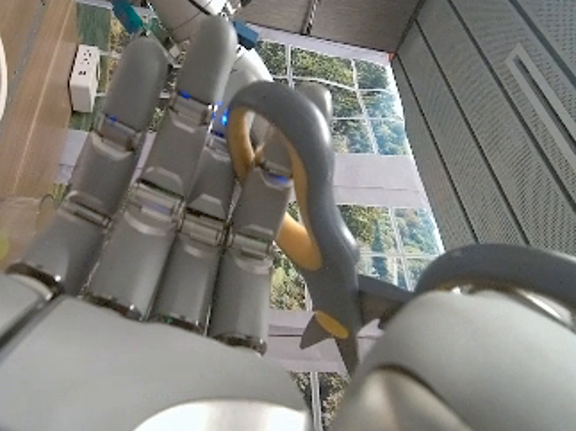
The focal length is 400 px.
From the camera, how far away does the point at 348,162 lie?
96.7 centimetres

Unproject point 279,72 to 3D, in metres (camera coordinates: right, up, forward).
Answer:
(-0.032, 0.366, 1.115)

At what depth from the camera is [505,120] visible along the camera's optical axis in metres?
1.724

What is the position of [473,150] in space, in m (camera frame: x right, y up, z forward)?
(0.787, 0.258, 1.862)

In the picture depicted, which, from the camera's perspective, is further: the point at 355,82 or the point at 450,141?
the point at 450,141

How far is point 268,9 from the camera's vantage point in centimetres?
209.3

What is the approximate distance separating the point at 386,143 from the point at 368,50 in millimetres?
401

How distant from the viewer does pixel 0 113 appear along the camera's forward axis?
437mm

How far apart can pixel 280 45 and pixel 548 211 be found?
1074 mm

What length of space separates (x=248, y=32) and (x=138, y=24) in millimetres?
92

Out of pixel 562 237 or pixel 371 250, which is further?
pixel 562 237

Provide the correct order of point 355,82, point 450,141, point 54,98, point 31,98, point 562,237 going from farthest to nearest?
point 450,141 → point 562,237 → point 355,82 → point 54,98 → point 31,98

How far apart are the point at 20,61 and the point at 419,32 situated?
2176mm

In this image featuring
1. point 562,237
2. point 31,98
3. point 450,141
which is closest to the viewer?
point 31,98

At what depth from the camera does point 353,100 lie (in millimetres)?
1117

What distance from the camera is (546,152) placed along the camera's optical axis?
1.549m

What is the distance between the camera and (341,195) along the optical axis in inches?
35.53

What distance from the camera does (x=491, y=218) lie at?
1743 millimetres

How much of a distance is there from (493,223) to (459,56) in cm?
77.1

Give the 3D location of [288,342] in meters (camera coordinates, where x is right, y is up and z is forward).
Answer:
(-0.004, -0.208, 0.697)

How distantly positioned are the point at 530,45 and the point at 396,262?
4.193 feet

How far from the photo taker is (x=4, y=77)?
0.442 metres
